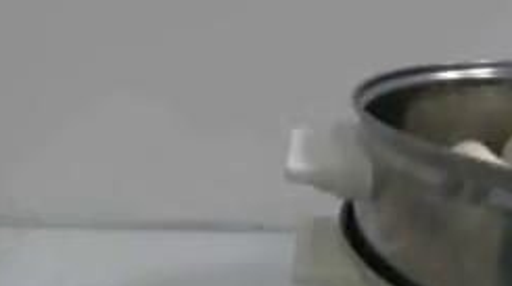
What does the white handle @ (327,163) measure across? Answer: Around 42 millimeters.
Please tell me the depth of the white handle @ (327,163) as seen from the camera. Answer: Around 347 millimeters.
